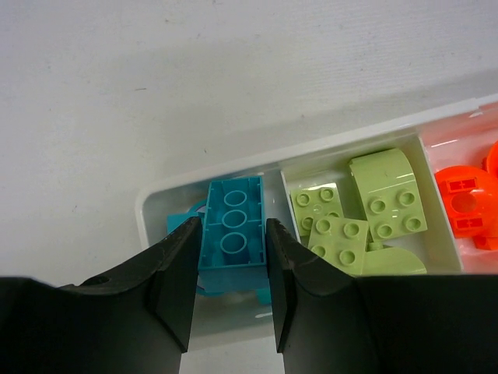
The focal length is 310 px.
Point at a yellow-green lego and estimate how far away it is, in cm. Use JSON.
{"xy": [383, 174], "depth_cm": 17.8}
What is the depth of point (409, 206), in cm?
17.6
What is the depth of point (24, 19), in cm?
28.9
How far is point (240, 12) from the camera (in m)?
0.256
